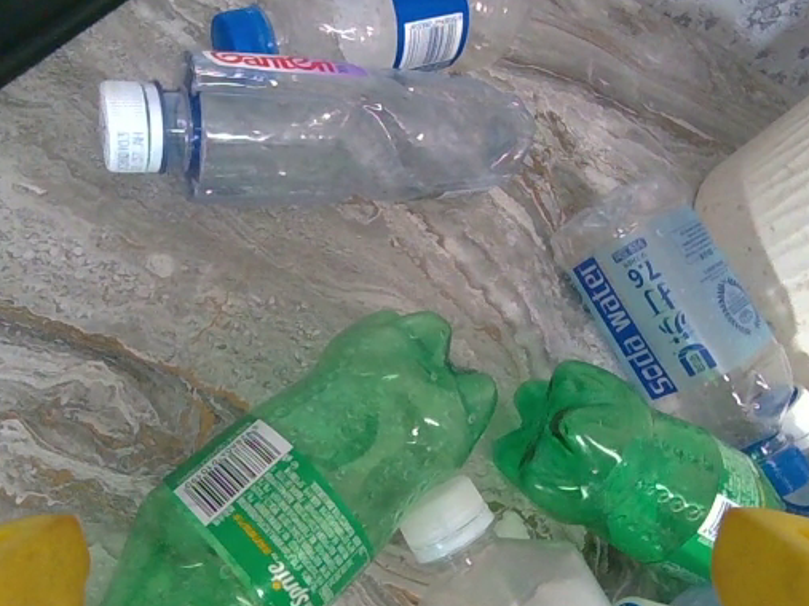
**Suppose the blue cap at column 240, row 31 and the green bottle at column 254, row 535 were aligned directly in front of the lens, one behind the other. Which would hide the other, the blue cap at column 240, row 31 or the green bottle at column 254, row 535?**
the green bottle

**If I push the blue cap at column 240, row 31 from its right side, will it move away from the centre or toward the centre of the photo?**
away from the centre

